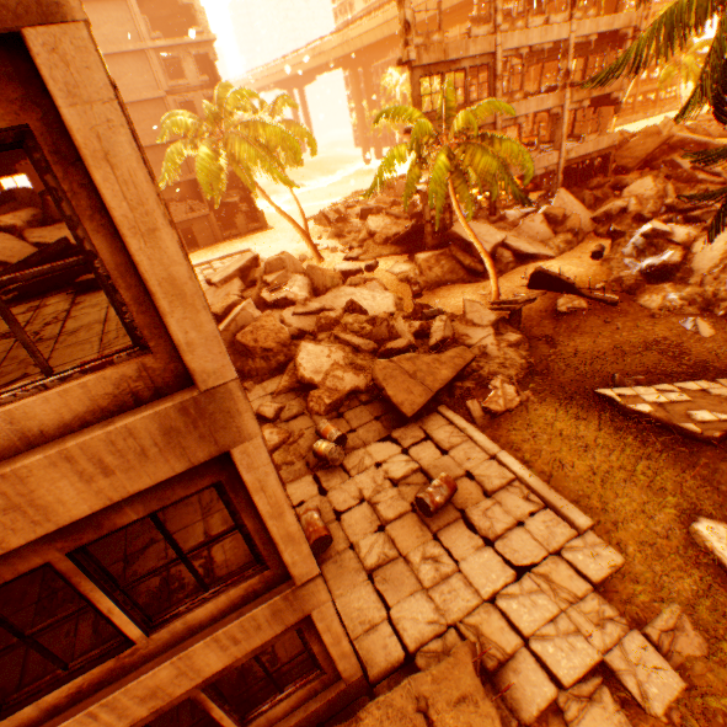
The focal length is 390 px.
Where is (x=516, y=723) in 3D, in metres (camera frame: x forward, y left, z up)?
(6.08, -2.31, -5.46)

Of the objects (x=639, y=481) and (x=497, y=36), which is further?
(x=497, y=36)

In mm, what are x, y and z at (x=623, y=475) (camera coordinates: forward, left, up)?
(9339, -6097, -2627)

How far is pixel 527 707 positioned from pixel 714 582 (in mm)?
4422

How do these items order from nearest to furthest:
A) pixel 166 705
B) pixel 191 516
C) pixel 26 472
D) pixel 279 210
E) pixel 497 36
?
pixel 26 472 → pixel 166 705 → pixel 191 516 → pixel 497 36 → pixel 279 210

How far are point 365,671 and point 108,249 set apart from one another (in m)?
7.70

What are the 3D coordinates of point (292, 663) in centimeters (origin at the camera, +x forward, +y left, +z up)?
(687, 123, -517)

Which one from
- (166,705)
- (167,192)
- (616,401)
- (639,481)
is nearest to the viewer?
(166,705)

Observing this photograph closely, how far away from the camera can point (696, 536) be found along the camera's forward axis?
801 centimetres

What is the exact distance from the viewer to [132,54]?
29770mm

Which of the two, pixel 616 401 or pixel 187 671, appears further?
pixel 616 401

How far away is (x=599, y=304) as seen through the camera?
53.9 ft

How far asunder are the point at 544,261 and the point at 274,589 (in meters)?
20.3

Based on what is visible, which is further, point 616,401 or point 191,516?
point 616,401

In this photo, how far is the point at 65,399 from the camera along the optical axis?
289cm

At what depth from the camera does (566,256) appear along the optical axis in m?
20.5

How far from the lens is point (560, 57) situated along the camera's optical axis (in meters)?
21.2

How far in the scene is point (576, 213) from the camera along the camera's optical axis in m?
21.9

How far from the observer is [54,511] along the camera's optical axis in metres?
3.08

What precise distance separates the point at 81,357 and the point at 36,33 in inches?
126

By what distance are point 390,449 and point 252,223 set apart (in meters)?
38.8

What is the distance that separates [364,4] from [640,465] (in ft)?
325

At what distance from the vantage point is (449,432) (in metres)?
11.2
